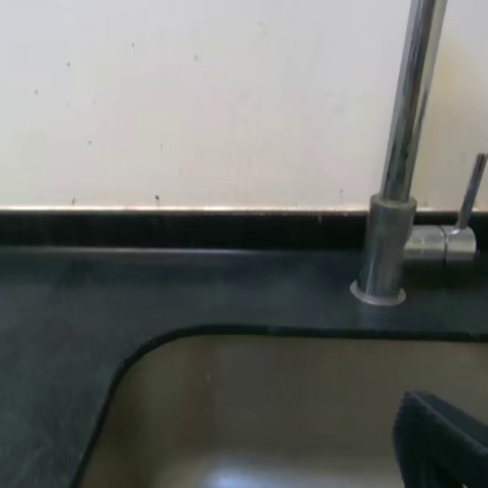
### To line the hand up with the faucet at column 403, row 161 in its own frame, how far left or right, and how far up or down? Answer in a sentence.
You'd move 17.7 cm to the right and 3.3 cm down.

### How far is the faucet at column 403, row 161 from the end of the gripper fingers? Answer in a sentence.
I'd put it at 33.7 cm.

